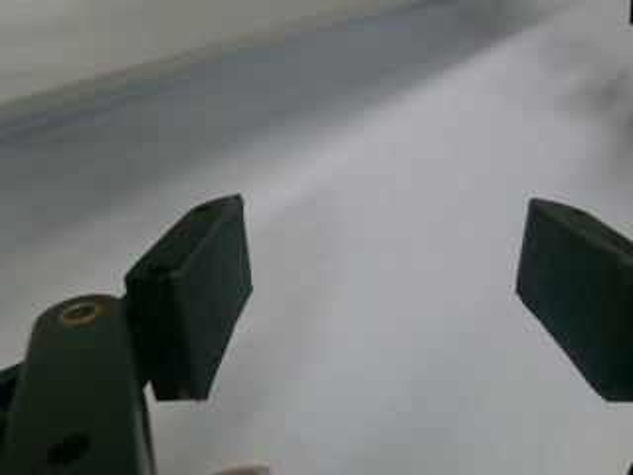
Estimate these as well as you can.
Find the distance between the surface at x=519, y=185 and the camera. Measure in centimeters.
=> Approx. 24.0cm
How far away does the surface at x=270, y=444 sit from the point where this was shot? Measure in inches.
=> Approx. 5.7in
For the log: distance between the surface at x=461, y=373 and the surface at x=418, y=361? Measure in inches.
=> Approx. 0.8in
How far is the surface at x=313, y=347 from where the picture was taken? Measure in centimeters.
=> Approx. 16.3cm
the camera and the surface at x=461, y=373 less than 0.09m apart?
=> No
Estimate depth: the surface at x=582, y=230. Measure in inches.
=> Approx. 3.2in
